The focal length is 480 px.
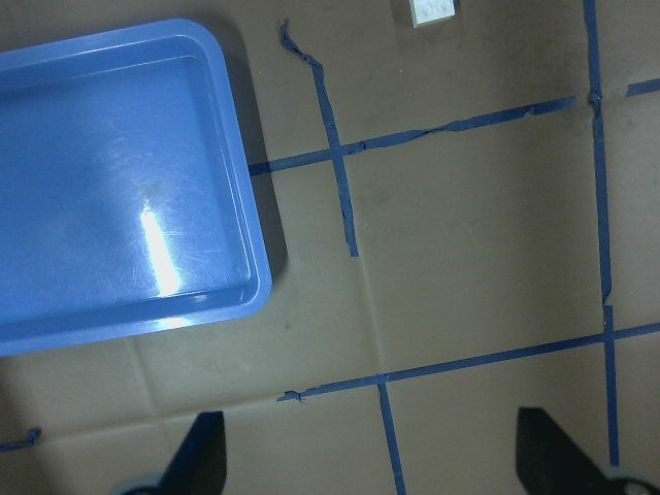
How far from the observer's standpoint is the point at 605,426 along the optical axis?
0.52 meters

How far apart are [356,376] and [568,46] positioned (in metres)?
0.37

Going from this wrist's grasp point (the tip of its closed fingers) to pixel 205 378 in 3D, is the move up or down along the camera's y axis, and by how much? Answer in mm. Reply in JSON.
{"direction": "down", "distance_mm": 81}

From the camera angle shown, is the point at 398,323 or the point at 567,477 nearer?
the point at 567,477

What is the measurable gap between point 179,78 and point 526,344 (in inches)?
16.66

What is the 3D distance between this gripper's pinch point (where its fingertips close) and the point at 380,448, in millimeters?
405

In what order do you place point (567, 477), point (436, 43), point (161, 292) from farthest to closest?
1. point (161, 292)
2. point (436, 43)
3. point (567, 477)

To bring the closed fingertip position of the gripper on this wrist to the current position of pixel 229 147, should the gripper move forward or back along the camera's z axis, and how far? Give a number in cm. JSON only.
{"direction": "forward", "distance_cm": 25.3}

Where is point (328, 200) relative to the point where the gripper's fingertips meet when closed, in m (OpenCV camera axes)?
(-0.015, -0.102, 0.294)

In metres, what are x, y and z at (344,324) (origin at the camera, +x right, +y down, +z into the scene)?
(0.013, 0.078, 0.488)

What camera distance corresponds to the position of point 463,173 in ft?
1.47

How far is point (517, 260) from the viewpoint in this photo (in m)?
0.47

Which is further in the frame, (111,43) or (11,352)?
(11,352)

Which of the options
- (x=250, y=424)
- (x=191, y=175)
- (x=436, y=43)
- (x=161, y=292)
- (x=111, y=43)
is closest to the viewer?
(x=111, y=43)

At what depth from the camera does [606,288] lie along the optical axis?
1.563ft

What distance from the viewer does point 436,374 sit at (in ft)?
1.65

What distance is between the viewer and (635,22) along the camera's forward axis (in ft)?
1.35

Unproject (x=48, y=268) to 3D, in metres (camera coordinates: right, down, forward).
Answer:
(-0.280, 0.021, 0.474)

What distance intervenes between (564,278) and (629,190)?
0.10 m

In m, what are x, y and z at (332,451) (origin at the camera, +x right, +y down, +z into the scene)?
(0.000, 0.225, 0.530)

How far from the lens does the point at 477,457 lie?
530 mm

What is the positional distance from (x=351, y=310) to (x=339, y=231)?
8.3cm

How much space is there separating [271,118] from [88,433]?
39.8 centimetres

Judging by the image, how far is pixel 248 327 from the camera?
19.32 inches

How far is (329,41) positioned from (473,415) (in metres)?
0.40

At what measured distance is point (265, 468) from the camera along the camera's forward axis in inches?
21.13

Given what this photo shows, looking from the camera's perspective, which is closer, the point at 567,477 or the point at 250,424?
the point at 567,477
